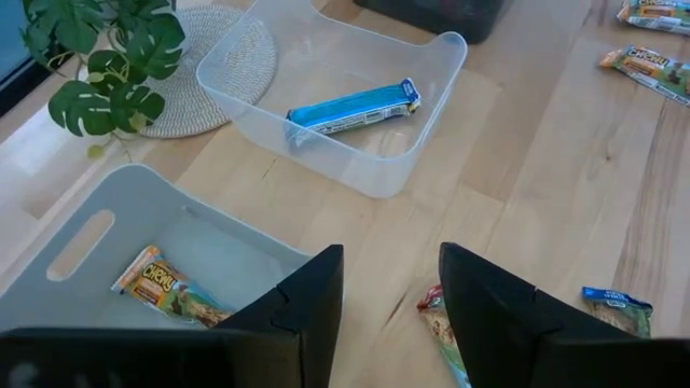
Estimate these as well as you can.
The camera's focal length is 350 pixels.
Of the surface at [11, 227] and the surface at [298, 263], the camera is closer to the surface at [298, 263].
Of the two, the blue bar at pixel [354, 108] and the brown-green bar at pixel [162, 286], the farther is the blue bar.
From the viewpoint of this photo, the round woven mat at pixel [192, 99] is 15 inches away.
The estimated depth of the surface at [553, 163] from the camera is 13 inches.
The vector from the brown-green bar at pixel [162, 286] to the blue bar at pixel [354, 108] has a length of 9 inches.
The estimated depth of the surface at [250, 204] from the camera is 13 inches.
